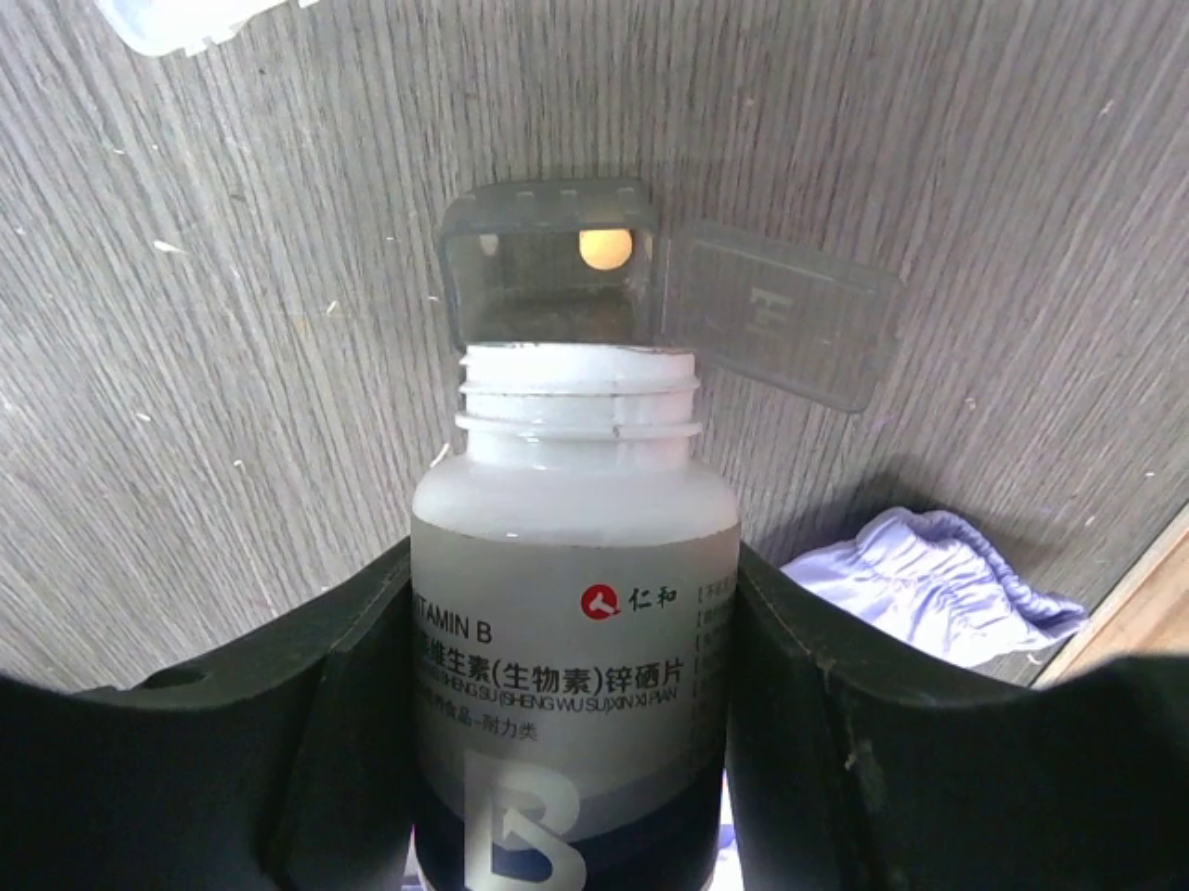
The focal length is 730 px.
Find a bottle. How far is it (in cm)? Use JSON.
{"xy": [576, 542], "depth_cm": 9.0}
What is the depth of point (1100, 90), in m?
0.132
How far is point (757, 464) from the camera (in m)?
0.197
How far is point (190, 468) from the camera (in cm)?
18.6
